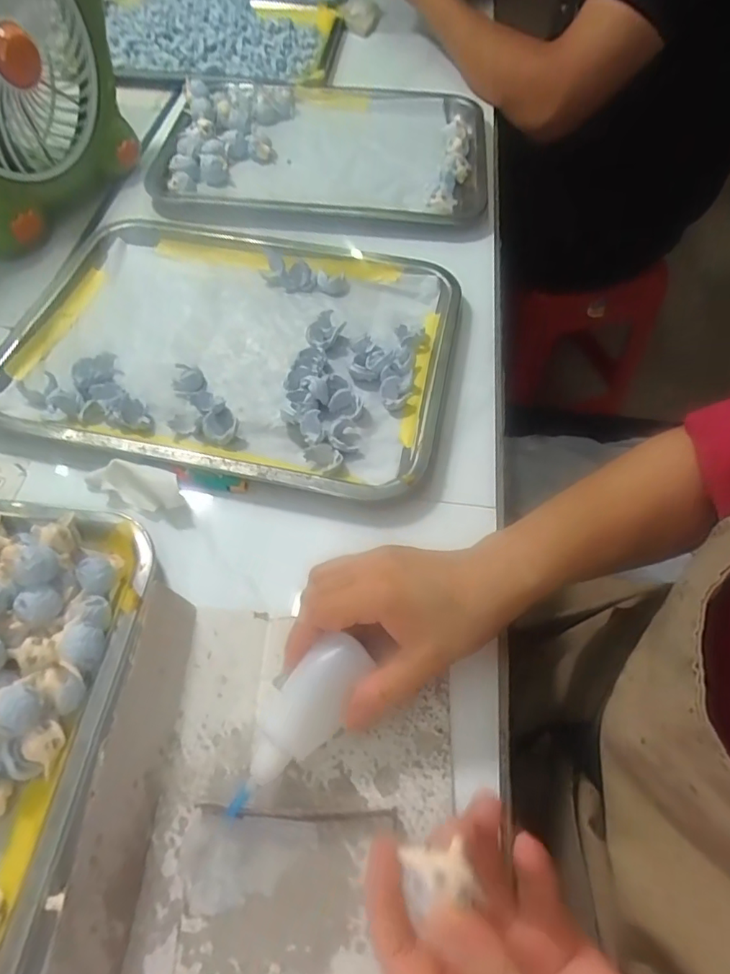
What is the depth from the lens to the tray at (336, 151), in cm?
62.1
